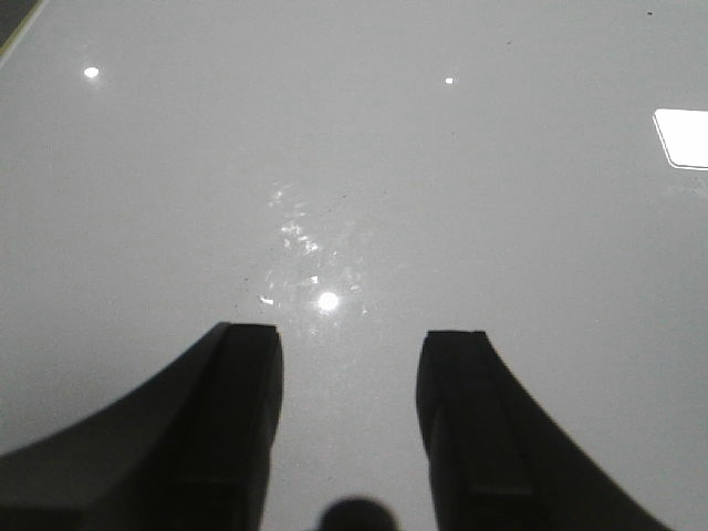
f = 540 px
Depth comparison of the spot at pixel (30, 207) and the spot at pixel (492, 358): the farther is the spot at pixel (30, 207).
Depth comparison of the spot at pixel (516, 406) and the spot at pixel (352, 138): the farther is the spot at pixel (352, 138).
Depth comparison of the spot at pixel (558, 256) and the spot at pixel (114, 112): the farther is the spot at pixel (114, 112).
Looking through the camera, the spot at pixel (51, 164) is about 423 mm away.
